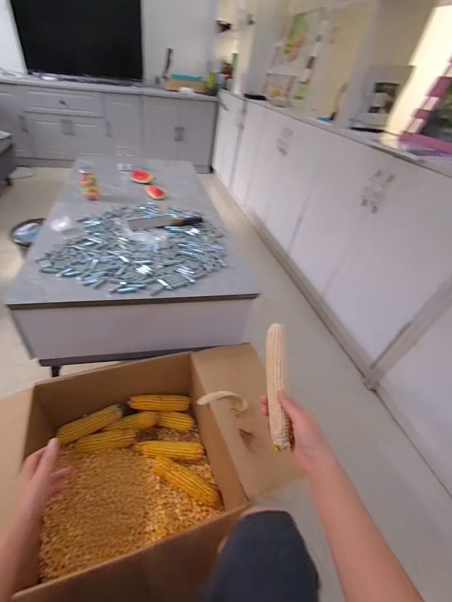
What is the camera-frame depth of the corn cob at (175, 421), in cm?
91.4
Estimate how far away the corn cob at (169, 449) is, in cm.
85.0
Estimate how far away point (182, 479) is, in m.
0.767
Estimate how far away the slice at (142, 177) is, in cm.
141.1
